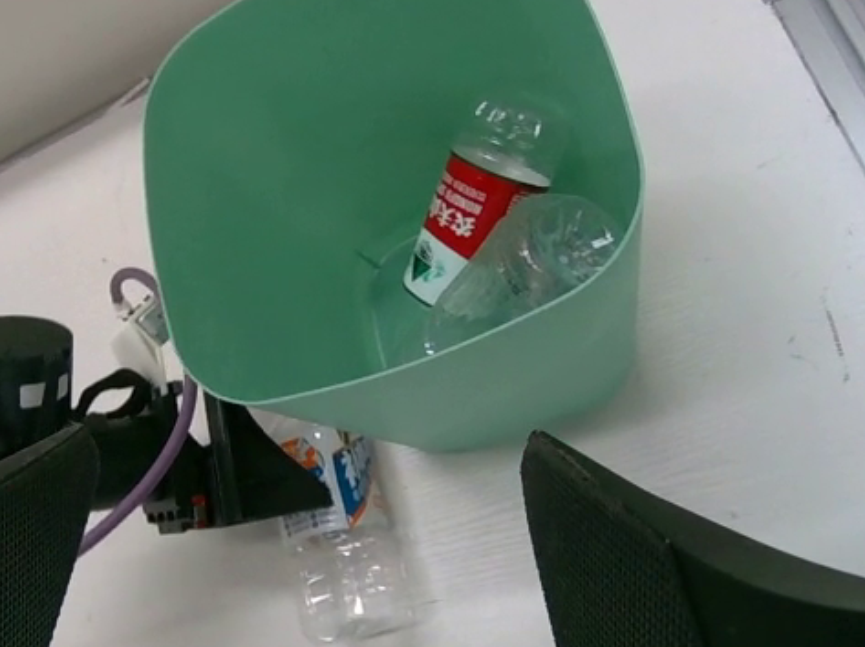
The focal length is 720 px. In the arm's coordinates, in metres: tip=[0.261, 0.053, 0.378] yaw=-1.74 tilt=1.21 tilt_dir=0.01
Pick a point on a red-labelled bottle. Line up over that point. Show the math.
Red-labelled bottle: pixel (474, 216)
Where the gripper would land: (558, 531)
Offset right in the image ≈ -0.018 m
Offset up in the image ≈ 0.173 m
Image right, in the arm's axes = (cos(yaw), sin(yaw)) = (cos(-1.74), sin(-1.74)) = (-0.168, -0.986)
Image up, in the arm's axes = (-sin(yaw), cos(yaw)) = (0.986, -0.168)
Move = offset right × image right + offset up × image up = -0.018 × (-0.168, -0.986) + 0.173 × (0.986, -0.168) = (0.174, -0.011) m
Goal = tip + move = (0.261, 0.053) + (0.174, -0.011) = (0.435, 0.042) m
Length of the move = √(0.174² + (-0.011)²) = 0.174 m
Lined up before moving (within 0.02 m)? 0.174 ≥ 0.02, so no
